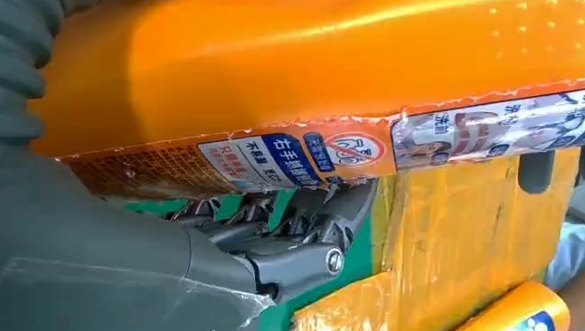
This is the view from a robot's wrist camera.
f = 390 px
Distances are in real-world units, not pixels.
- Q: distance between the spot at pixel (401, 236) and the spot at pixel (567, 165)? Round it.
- ~24cm
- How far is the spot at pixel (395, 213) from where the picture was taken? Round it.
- Around 38cm.
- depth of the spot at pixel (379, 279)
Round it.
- 41cm from the camera.
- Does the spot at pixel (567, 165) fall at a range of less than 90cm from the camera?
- yes
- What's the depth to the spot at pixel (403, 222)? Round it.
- I'd estimate 39cm.
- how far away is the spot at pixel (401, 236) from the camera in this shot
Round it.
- Looks like 40cm.
